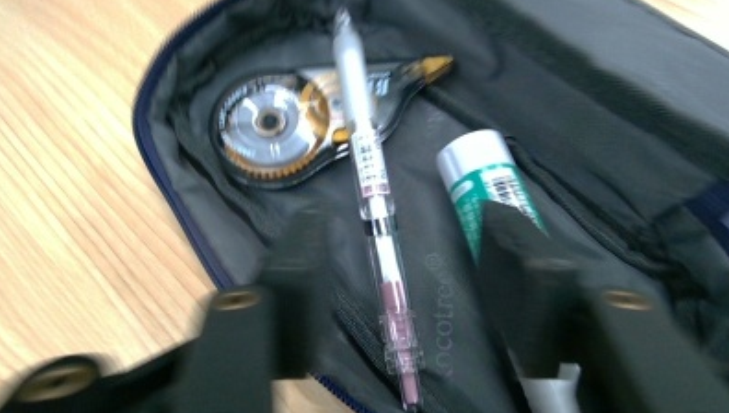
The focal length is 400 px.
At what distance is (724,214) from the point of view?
114 mm

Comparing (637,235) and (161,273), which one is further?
(161,273)

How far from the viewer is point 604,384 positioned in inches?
2.26

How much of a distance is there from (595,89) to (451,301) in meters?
0.084

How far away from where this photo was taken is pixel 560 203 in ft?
0.494

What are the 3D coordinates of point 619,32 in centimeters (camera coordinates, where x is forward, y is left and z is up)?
(14.8, -9.6, 6.6)

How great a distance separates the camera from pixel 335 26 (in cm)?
18.6

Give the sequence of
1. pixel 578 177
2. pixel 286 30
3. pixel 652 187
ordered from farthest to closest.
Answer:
1. pixel 286 30
2. pixel 578 177
3. pixel 652 187

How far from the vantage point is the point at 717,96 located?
0.432ft

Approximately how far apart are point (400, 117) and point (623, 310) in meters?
0.123

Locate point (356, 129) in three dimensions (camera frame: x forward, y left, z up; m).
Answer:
(0.145, 0.003, 0.028)

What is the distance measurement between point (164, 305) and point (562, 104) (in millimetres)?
166

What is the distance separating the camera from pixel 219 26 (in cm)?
16.7

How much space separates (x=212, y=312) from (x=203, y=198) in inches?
3.61

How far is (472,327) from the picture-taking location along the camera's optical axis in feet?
0.439

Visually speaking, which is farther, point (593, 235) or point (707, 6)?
point (707, 6)

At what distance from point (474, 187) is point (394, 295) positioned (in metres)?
0.046

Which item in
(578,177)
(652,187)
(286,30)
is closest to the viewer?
(652,187)

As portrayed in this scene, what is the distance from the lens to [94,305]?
0.160m

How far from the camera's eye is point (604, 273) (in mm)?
139

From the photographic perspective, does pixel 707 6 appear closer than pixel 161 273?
No

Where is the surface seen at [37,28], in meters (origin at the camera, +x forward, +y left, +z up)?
(0.232, 0.187, 0.102)

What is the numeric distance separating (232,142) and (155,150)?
0.027 m
